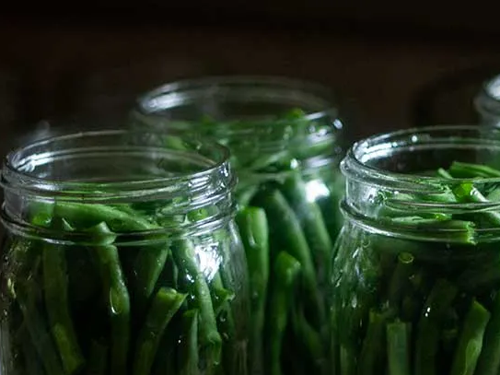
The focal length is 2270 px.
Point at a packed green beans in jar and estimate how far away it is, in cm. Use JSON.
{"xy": [459, 373], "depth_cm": 79.6}
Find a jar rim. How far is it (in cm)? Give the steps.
Pixel: (125, 149)
Opposite edges: (2, 167), (229, 165)
Size in the image = sqrt((229 - 2)^2 + (167 - 165)^2) = 227 px
Actual size ≈ 8.4 cm
Distance = focal length * actual size / size in the image = 2270 * 8.4 / 227 = 84.0 cm
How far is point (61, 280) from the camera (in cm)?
80.0
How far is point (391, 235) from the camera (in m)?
0.809
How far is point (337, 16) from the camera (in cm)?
121.9
